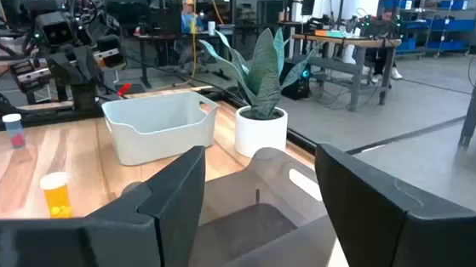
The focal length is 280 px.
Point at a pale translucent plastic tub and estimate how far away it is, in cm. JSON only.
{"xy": [165, 112], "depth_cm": 60.6}
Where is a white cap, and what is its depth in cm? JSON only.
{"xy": [12, 117], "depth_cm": 51.5}
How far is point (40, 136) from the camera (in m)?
0.575
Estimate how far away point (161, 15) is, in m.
4.333
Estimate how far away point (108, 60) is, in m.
0.548
